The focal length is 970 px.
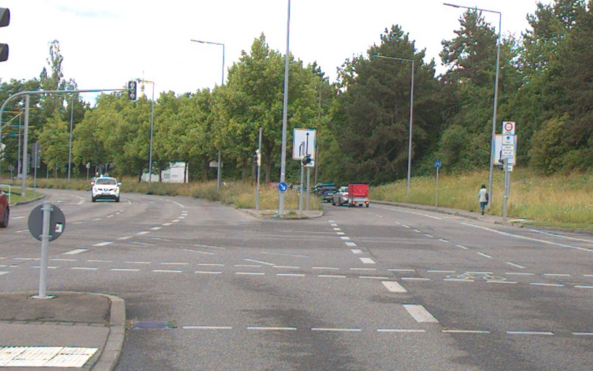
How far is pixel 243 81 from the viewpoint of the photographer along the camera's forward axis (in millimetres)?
62966

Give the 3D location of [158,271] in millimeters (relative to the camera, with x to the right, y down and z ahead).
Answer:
(-2324, 1380, 16505)

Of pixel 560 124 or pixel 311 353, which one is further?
pixel 560 124

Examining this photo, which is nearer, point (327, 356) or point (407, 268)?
point (327, 356)

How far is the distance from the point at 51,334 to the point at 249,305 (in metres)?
3.10

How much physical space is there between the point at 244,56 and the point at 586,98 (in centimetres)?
2517

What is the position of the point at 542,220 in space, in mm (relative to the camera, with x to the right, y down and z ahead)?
(11147, 1485, 43557)

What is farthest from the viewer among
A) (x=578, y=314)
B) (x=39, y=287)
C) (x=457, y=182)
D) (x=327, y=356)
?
(x=457, y=182)

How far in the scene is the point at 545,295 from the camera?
13.4 metres

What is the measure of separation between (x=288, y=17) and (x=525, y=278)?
92.1 feet

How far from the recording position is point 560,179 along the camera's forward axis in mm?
65456

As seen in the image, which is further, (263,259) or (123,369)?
(263,259)

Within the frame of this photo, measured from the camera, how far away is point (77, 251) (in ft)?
68.4

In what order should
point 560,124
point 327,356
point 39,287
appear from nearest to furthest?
point 327,356 < point 39,287 < point 560,124

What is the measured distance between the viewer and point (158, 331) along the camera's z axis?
9871mm

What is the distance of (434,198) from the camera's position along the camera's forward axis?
71.8m

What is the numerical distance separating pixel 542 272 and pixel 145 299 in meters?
8.16

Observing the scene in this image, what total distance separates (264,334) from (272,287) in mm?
4382

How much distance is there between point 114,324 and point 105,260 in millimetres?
8657

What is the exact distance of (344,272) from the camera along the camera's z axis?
16.8 m

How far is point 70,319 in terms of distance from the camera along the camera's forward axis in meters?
10.3

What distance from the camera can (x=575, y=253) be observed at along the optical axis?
2344 centimetres

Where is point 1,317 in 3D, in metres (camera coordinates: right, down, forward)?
(-3.09, 1.32, 10.31)
